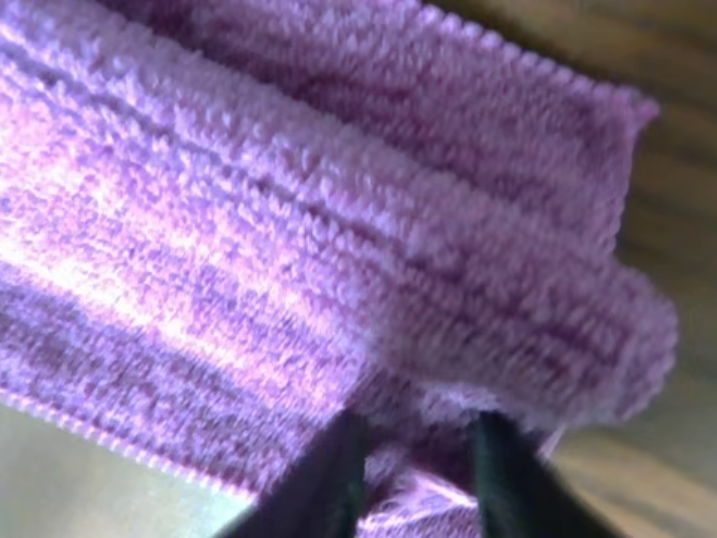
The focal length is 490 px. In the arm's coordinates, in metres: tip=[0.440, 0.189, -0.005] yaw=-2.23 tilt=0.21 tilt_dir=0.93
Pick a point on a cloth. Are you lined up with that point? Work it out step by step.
Cloth: pixel (284, 193)
Where the gripper would land: (412, 444)
Gap right in the picture ≈ -0.018 m
Gap up in the picture ≈ 0.051 m
Picture right, in the arm's axes = (cos(yaw), sin(yaw)) = (cos(-2.23), sin(-2.23)) = (-0.612, -0.790)
Picture up, in the arm's axes = (-sin(yaw), cos(yaw)) = (0.790, -0.612)
Move = gap right · picture right + gap up · picture up = -0.018 · (-0.612, -0.790) + 0.051 · (0.790, -0.612) = (0.051, -0.017) m
Target = tip + move = (0.440, 0.189) + (0.051, -0.017) = (0.491, 0.172) m
Length of the move = √(0.051² + (-0.017)²) = 0.054 m
Lined up (within 0.02 m)? 0.054 ≥ 0.02, so no
